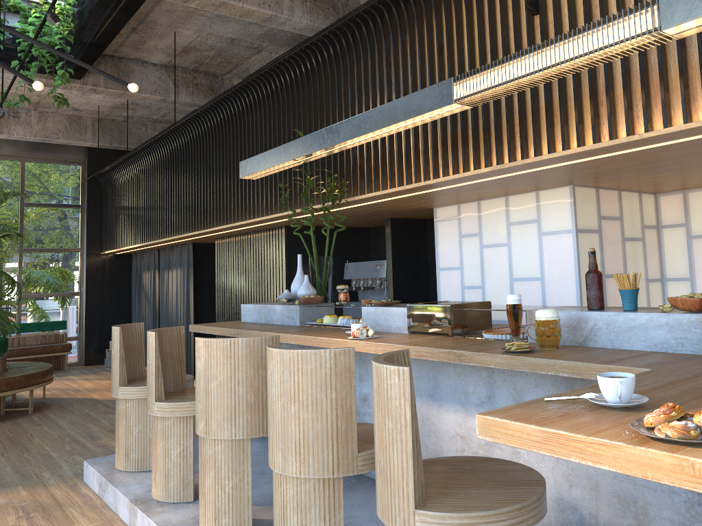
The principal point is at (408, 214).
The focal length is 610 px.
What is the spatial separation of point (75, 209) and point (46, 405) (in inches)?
199

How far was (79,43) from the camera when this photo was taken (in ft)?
21.7

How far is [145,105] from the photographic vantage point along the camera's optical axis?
1030cm

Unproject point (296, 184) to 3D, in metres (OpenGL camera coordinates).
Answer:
(-1.09, 0.29, -5.89)

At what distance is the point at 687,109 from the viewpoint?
2.95 metres

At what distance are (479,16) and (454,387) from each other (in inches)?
93.8

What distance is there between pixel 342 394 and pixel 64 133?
33.8ft

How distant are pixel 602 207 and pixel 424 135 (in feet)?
5.25

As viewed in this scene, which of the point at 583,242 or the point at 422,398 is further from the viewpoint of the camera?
the point at 583,242

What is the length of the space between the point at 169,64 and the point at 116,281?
16.5ft

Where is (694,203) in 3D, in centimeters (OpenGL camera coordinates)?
(242, 10, -517)

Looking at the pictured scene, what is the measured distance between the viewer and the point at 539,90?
12.1 feet

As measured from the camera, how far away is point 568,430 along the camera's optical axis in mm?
1270

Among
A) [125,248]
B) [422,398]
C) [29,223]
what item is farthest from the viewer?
[29,223]

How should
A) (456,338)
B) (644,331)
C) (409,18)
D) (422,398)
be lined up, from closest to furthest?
(644,331), (456,338), (422,398), (409,18)

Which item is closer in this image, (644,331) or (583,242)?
(644,331)

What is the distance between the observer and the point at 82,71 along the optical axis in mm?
7469

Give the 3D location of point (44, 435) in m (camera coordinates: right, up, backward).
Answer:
(-3.51, -2.13, -5.87)

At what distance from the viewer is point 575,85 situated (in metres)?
3.42

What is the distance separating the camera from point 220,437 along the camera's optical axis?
9.63 ft

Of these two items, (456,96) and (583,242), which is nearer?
(456,96)

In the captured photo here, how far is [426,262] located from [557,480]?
427 cm

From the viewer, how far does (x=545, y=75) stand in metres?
2.91
